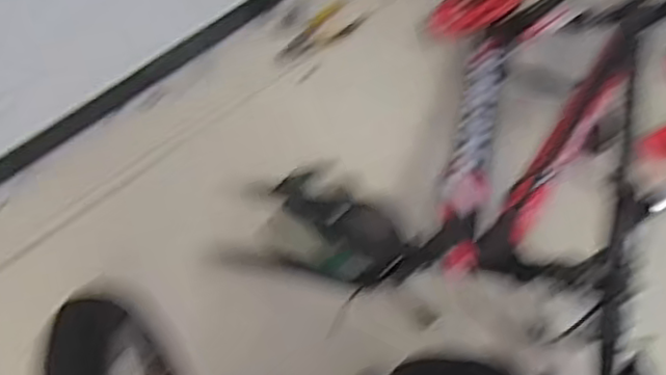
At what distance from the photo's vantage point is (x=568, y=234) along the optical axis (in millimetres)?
705

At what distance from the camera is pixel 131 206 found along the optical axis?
1002 mm

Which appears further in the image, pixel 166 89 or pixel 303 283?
pixel 166 89

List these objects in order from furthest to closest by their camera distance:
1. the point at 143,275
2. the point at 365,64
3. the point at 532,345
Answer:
the point at 365,64 > the point at 143,275 > the point at 532,345

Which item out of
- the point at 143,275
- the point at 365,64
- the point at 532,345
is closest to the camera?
the point at 532,345

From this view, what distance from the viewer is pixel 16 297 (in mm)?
924

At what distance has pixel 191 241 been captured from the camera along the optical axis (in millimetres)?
1001

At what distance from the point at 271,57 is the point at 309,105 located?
10.7cm

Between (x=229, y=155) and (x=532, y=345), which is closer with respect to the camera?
(x=532, y=345)

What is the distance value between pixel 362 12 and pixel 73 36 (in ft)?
1.430

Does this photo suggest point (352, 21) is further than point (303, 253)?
Yes

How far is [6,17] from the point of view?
0.981m

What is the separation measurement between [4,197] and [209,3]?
16.35 inches

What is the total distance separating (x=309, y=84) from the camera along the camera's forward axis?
1099 mm

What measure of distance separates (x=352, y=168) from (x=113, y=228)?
13.68 inches

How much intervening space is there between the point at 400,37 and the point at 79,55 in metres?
0.477

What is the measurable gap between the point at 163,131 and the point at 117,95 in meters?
0.100

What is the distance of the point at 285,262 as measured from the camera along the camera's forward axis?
1.013 meters

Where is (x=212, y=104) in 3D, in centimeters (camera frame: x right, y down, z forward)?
(-18.3, -12.6, 109.0)

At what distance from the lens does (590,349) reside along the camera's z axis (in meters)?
0.695

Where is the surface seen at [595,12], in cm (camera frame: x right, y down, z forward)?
(35.7, -23.7, 97.7)

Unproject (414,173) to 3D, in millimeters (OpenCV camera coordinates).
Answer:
(117, -19, 1037)

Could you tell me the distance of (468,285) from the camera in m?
0.765
